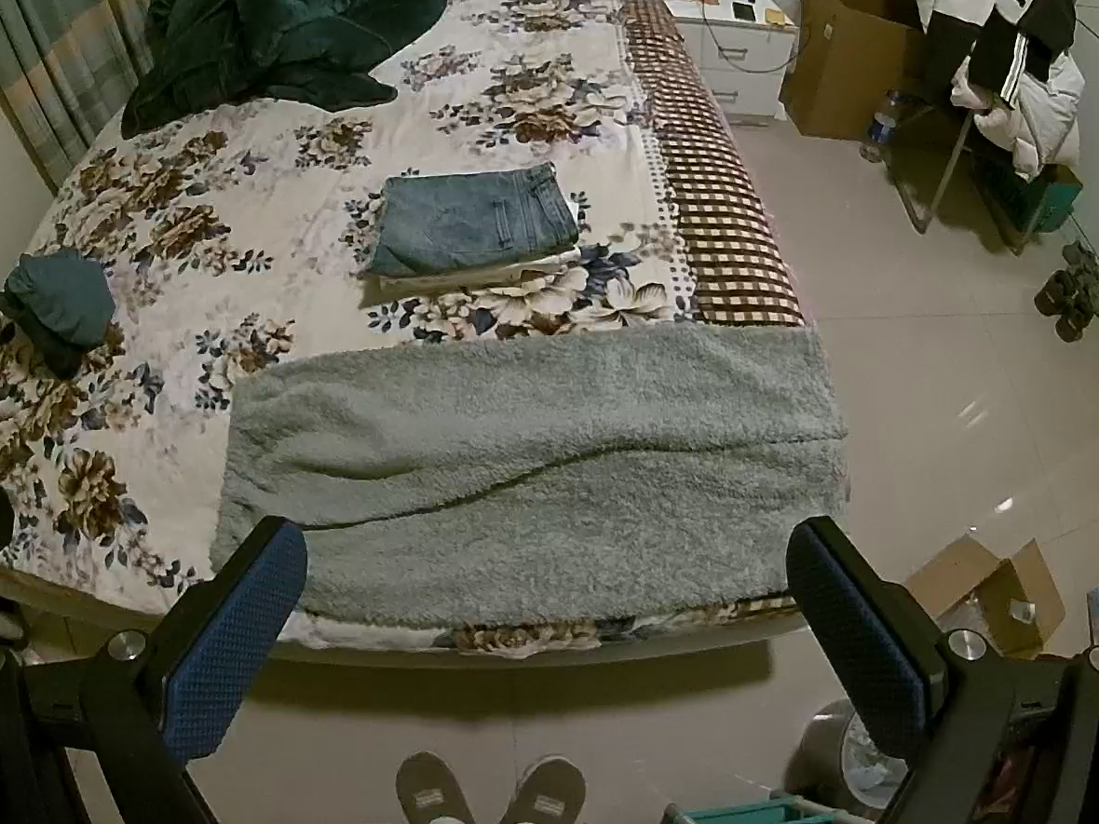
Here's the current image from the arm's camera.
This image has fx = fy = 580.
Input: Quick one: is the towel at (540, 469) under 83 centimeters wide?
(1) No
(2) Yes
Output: 2
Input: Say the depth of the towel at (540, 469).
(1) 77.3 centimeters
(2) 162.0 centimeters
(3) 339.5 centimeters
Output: 1
